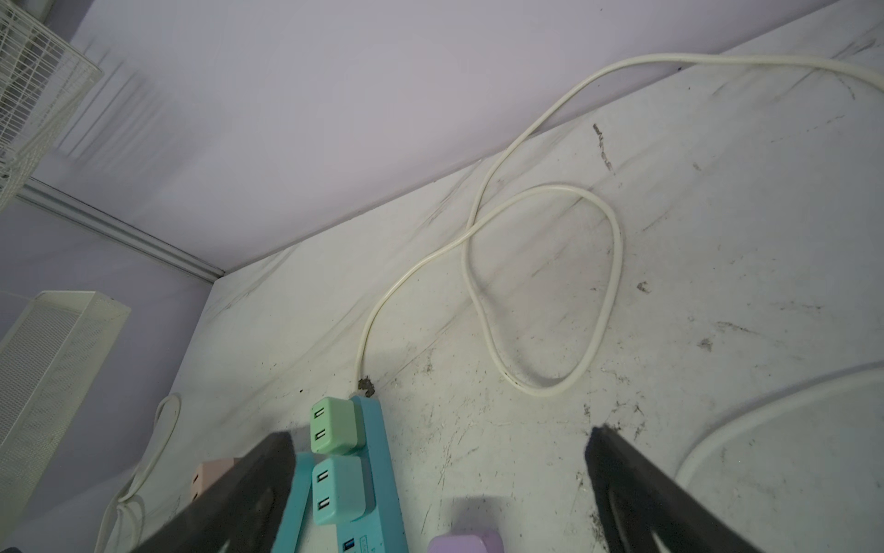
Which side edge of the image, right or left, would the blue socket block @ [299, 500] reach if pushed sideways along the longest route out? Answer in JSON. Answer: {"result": "right"}
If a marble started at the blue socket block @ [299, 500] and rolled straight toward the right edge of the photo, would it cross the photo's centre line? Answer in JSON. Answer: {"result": "yes"}
